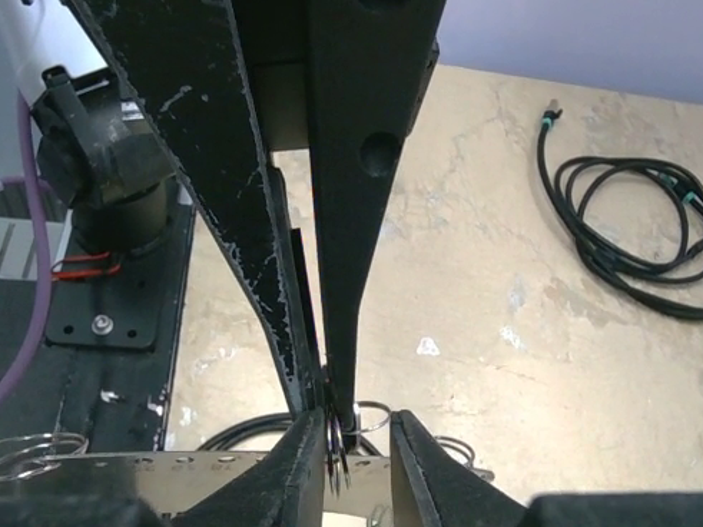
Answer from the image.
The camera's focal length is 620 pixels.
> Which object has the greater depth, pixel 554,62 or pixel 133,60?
pixel 554,62
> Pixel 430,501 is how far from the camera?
84 mm
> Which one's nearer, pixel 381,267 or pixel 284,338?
pixel 284,338
